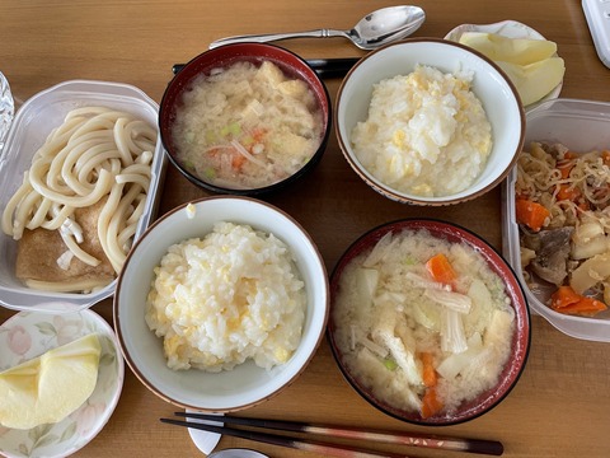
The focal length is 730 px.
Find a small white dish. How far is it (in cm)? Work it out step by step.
Position in the image: (508, 33)
Opposite edges: (461, 24), (562, 80)
Span in the image = √((562 - 461)² + (80 - 24)²) = 115 px
Physical span ≈ 8.3 cm
Depth = focal length · physical span / span in the image = 730 · 8.3 / 115 = 52.7 cm
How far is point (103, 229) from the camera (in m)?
0.475
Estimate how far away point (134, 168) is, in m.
0.494
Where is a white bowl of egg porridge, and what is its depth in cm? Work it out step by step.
Position in the image: (221, 303)
Opposite edges: (148, 387), (295, 222)
Span in the image = √((295 - 148)² + (387 - 222)²) = 221 px
Physical span ≈ 12.7 cm
Depth = focal length · physical span / span in the image = 730 · 12.7 / 221 = 42.0 cm
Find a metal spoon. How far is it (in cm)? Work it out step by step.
Position in the image: (360, 33)
Opposite edges: (210, 46), (423, 20)
Span in the image = √((423 - 210)² + (46 - 20)²) = 215 px
Physical span ≈ 15.9 cm
Depth = focal length · physical span / span in the image = 730 · 15.9 / 215 = 54.0 cm
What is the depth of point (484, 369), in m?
0.430
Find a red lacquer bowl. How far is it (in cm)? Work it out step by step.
Position in the image: (226, 61)
Opposite edges: (159, 122), (324, 87)
Span in the image = √((324 - 159)² + (122 - 87)²) = 169 px
Physical span ≈ 11.2 cm
Depth = focal length · physical span / span in the image = 730 · 11.2 / 169 = 48.4 cm
